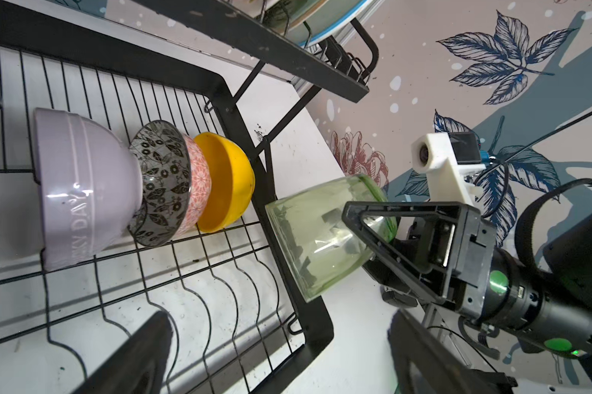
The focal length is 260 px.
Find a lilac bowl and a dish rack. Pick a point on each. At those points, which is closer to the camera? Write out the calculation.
Lilac bowl: pixel (87, 169), depth ≈ 17.0 cm
Dish rack: pixel (51, 323), depth ≈ 20.2 cm
Depths: 17.0 < 20.2
Answer: lilac bowl
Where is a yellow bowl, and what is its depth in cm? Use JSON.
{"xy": [228, 163], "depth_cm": 27.0}
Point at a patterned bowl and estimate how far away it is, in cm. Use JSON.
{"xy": [157, 146], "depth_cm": 28.7}
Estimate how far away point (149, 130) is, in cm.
26.8
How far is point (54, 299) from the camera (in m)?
0.211
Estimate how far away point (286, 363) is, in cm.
30.1
